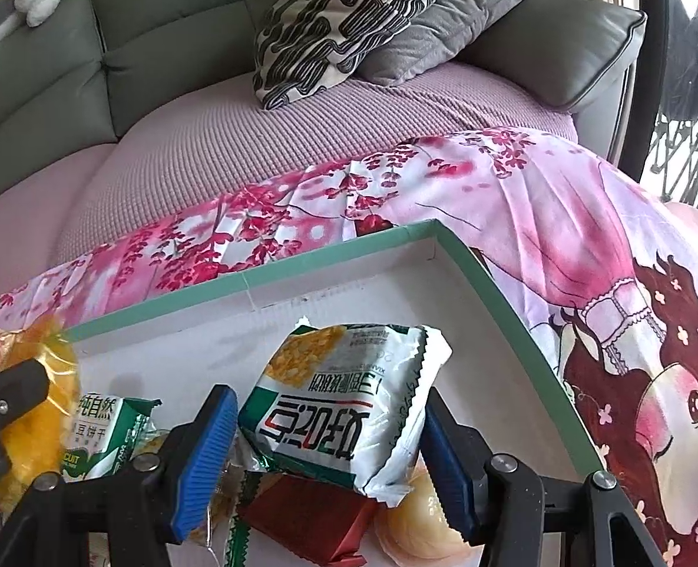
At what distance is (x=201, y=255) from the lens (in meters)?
0.259

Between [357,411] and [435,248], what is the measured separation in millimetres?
149

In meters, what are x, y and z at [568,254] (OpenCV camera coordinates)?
(0.152, -0.021, 0.217)

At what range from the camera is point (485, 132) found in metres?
0.352

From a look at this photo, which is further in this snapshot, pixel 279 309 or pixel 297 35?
pixel 297 35

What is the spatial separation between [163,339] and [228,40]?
779 mm

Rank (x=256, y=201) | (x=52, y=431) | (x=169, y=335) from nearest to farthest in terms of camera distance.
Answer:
(x=52, y=431), (x=169, y=335), (x=256, y=201)

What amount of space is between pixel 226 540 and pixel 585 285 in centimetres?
23.9

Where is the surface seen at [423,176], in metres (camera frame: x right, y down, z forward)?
(0.066, -0.092, 0.301)

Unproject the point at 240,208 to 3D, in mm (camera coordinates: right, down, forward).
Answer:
(-94, -65, 300)

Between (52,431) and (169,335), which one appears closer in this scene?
(52,431)

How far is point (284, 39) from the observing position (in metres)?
0.421

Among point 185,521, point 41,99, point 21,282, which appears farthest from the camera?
point 41,99

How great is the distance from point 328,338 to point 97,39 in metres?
1.104

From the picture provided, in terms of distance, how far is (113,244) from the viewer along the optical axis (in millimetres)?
302

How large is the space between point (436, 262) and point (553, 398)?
0.366ft

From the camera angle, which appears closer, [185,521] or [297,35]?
[185,521]

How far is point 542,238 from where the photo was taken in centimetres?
23.1

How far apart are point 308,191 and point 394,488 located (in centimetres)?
26.3

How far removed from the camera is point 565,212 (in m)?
0.247

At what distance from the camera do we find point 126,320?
20.2 cm

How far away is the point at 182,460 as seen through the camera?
71 mm

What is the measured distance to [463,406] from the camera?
6.29 inches
